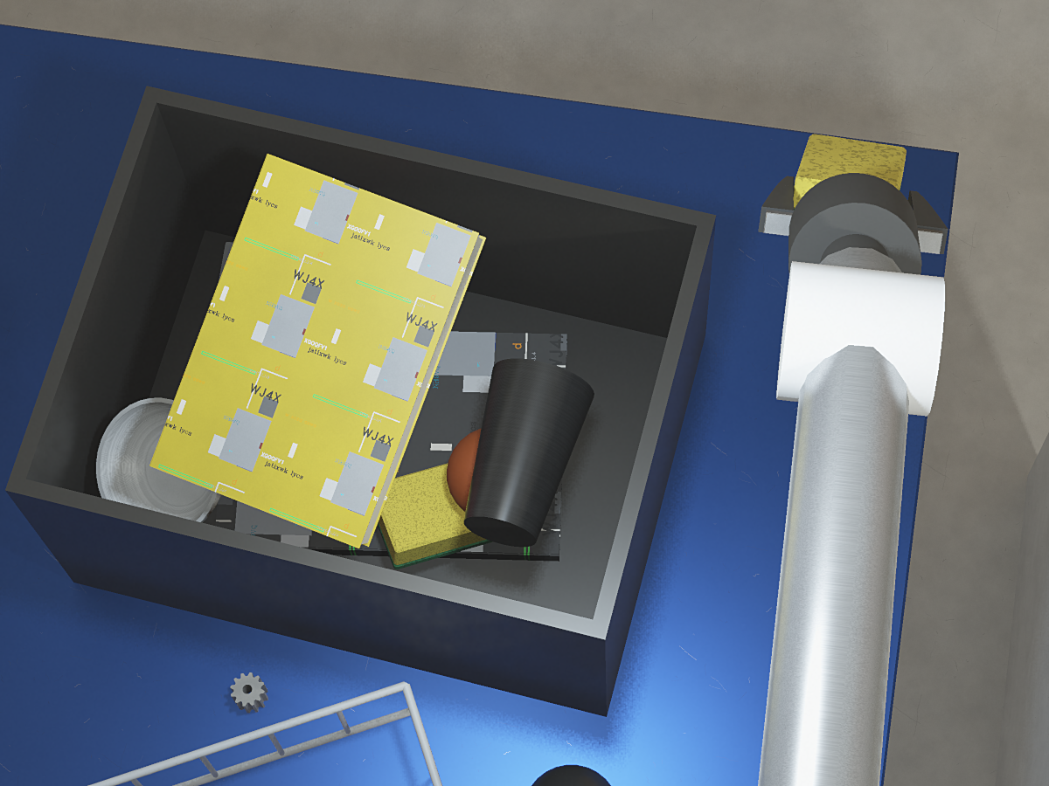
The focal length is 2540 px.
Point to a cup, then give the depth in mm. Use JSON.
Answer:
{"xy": [524, 448], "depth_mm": 1685}

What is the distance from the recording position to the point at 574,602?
182.6 cm

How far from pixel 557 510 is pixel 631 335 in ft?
0.50

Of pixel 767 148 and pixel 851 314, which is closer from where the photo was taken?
pixel 851 314

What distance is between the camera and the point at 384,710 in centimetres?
180.7

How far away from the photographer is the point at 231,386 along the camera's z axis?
166.8 cm

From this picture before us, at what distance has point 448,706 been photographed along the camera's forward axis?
180.6cm

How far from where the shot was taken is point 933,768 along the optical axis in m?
2.54

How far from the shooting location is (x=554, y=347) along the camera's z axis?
6.160ft

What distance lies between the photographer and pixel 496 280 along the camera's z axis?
73.83 inches

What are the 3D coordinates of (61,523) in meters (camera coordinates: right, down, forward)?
(-0.307, 0.087, 1.685)

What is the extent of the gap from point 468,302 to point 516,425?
23.9 cm

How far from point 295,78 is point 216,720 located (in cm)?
51.1

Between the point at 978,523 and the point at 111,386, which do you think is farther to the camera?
the point at 978,523

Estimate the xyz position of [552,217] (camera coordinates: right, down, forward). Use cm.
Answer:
(1.9, -12.1, 173.7)

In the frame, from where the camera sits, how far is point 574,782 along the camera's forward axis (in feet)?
5.65

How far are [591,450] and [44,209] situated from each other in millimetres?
465

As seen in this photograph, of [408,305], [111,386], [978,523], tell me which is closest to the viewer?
[408,305]
